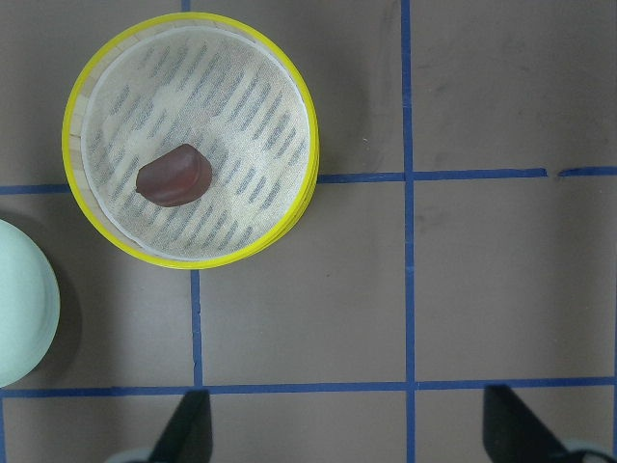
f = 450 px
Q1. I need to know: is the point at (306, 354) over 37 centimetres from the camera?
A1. Yes

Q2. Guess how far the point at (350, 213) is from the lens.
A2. 49.9 centimetres

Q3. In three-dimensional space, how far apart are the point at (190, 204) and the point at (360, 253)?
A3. 19.5 centimetres

